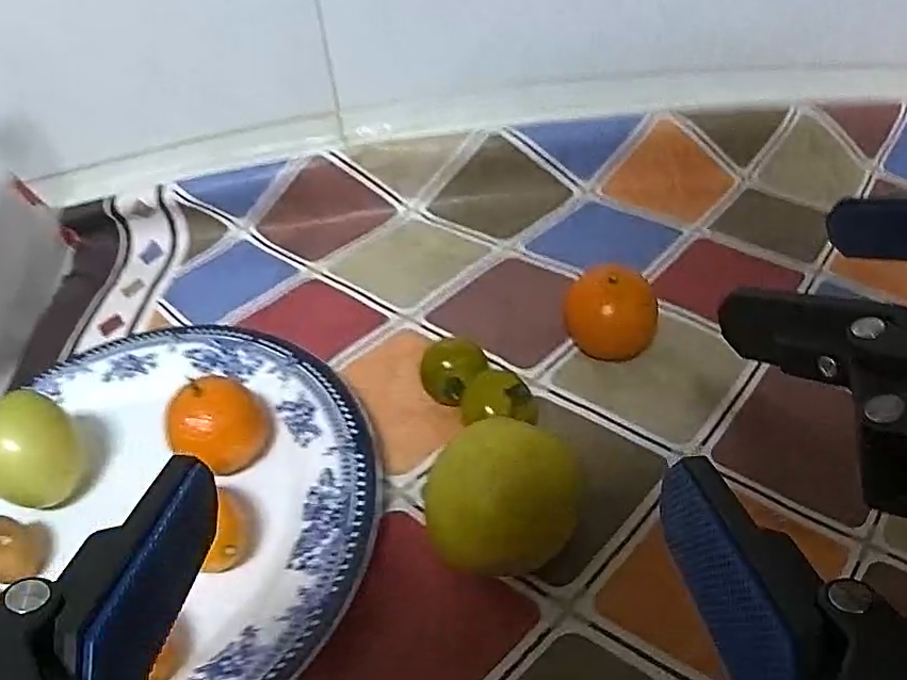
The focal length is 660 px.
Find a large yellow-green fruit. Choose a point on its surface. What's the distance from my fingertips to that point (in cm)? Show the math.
Where the fingertips would meet: at (436, 459), depth ≈ 13.1 cm
Large yellow-green fruit: at (501, 489), depth ≈ 18.2 cm
Ahead = object depth - fingertip depth = 18.2 - 13.1 = 5.1 cm
Right of the fingertips ≈ 1.9 cm
Down from the fingertips ≈ 2.3 cm
Total distance = sqrt(ahead^2 + right^2 + down^2) = sqrt(5.1^2 + 1.9^2 + 2.3^2) = 5.9 cm
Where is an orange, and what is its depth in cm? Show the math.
Pixel: (608, 302)
Opposite edges: (610, 264), (610, 360)
Span in the image = 360 - 264 = 96 px
Actual span ≈ 4.1 cm
Depth = focal length * actual span / span in the image = 660 * 4.1 / 96 = 28.2 cm
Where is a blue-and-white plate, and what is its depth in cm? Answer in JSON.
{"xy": [259, 619], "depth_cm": 18.5}
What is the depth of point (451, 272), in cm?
35.0
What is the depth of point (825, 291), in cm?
29.7
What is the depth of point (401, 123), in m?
0.412
